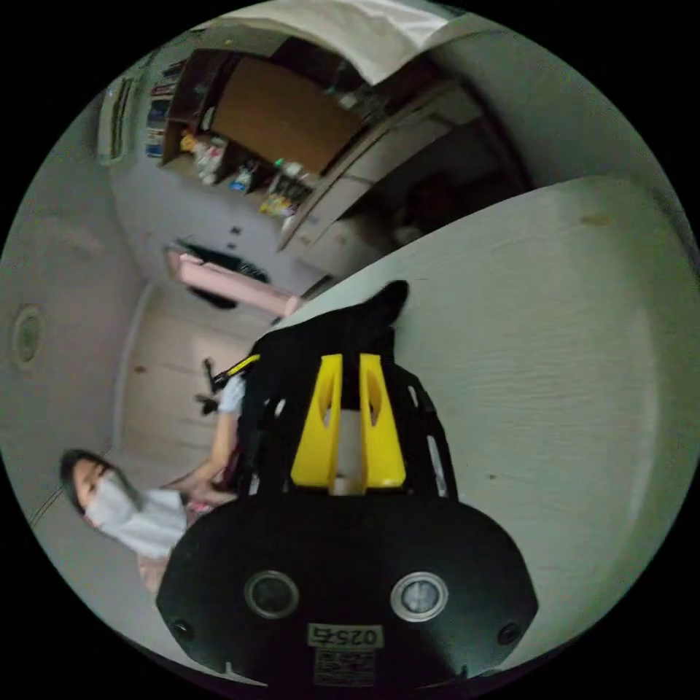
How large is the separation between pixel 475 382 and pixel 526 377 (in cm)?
5.2

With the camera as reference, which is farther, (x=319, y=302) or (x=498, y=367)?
(x=319, y=302)

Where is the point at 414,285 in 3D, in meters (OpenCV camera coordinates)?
(0.093, -0.105, 0.276)

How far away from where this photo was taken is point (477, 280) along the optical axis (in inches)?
7.91

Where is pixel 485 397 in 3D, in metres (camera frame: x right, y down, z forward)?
(0.133, 0.039, 0.173)

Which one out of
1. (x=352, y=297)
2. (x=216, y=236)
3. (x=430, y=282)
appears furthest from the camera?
(x=216, y=236)

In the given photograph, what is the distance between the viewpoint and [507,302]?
17.0cm

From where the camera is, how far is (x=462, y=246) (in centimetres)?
22.1

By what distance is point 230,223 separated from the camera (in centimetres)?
175.3

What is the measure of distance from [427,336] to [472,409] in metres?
0.104

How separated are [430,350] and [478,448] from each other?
0.124 metres

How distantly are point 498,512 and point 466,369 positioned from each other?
0.494ft

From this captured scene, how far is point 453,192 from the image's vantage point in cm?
105.6

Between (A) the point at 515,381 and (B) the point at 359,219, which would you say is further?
(B) the point at 359,219

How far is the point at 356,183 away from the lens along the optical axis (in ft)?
2.662

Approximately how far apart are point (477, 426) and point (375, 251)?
1406 mm

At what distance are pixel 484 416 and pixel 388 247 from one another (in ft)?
4.971

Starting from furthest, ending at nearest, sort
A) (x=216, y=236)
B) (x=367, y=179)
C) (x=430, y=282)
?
(x=216, y=236) > (x=367, y=179) > (x=430, y=282)

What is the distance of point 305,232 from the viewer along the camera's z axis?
1202 millimetres

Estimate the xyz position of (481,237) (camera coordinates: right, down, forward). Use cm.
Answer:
(16.7, -15.3, 20.0)

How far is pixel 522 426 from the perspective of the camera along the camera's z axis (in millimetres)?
137

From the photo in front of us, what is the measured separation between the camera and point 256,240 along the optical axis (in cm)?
204.8
